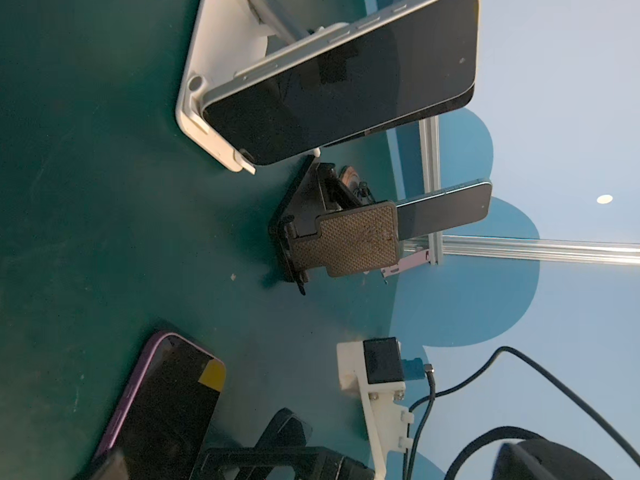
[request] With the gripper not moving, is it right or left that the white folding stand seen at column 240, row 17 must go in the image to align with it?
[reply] right
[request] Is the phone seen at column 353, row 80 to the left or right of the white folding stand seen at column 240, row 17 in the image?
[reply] right
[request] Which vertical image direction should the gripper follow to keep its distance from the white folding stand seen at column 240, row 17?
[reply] down
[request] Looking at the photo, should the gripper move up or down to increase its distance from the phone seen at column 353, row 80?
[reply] down
